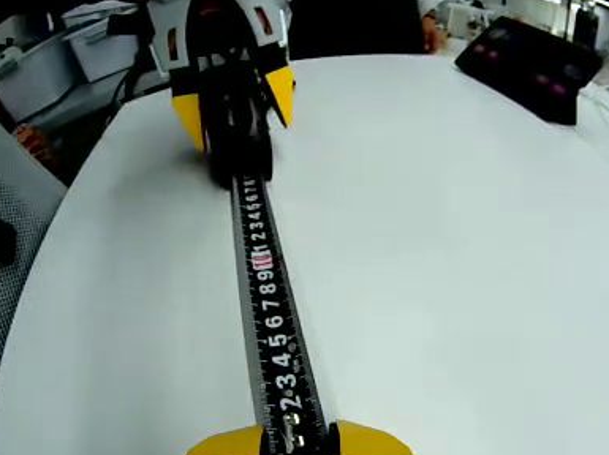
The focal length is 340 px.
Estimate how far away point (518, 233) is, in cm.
19.6
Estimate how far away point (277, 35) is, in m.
0.212
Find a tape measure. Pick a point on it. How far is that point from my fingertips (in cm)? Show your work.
Where the fingertips would meet: at (310, 412), depth ~ 12.5 cm
Tape measure: at (293, 422), depth ~ 11.9 cm
Forward = object depth - fingertip depth = 11.9 - 12.5 = -0.6 cm
Right of the fingertips ~ -0.7 cm
Down from the fingertips ~ 0.1 cm
Distance = sqrt(forward**2 + right**2 + down**2) = sqrt((-0.6)**2 + (-0.7)**2 + 0.1**2) = 0.9 cm
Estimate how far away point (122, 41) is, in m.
0.956
